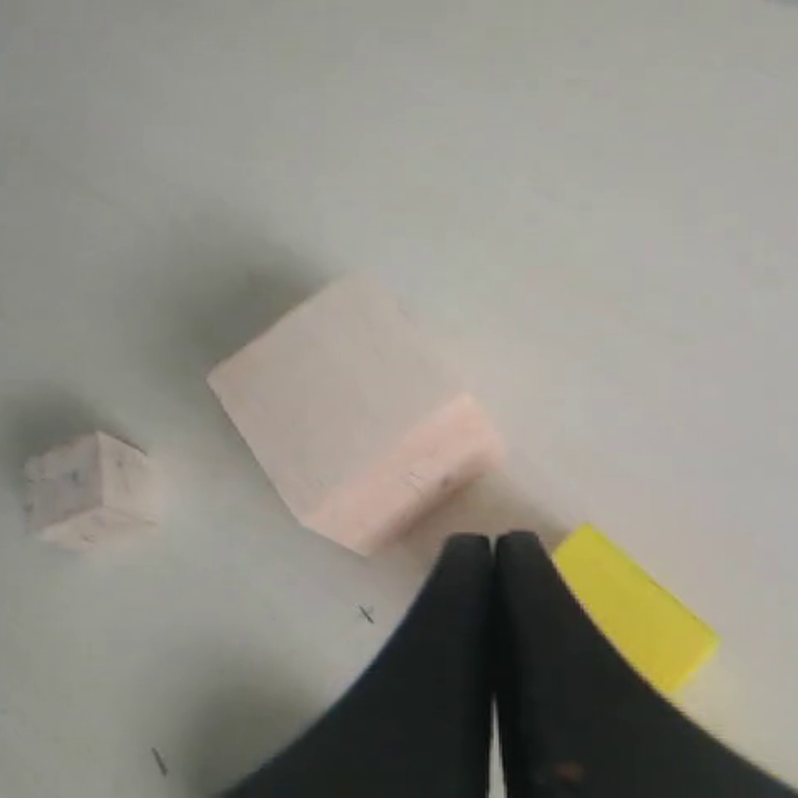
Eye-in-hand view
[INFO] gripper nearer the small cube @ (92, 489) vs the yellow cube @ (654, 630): yellow cube
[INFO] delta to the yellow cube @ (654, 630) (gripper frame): 5.6 cm to the right, 10.4 cm down, 12.4 cm forward
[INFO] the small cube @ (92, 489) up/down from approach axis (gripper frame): 10.9 cm down
